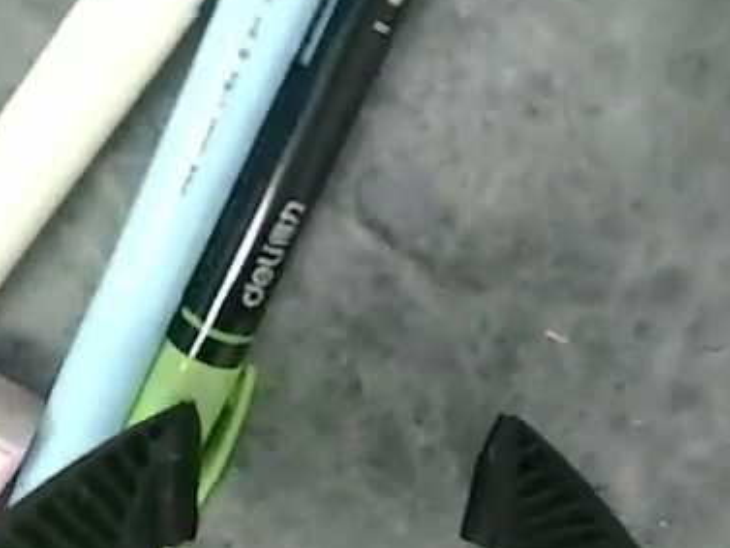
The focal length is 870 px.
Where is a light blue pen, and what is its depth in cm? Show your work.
Position in the image: (210, 161)
Opposite edges: (158, 145), (236, 181)
Apparent size = sqrt((236 - 158)^2 + (181 - 145)^2) = 86 px
Real size: about 1.1 cm
Distance from the camera = focal length * real size / apparent size = 870 * 1.1 / 86 = 11.1 cm
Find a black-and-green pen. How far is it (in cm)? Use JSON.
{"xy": [345, 115], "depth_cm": 10.9}
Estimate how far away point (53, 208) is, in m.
0.11
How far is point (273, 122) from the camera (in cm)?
10.9
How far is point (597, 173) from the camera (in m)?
0.12
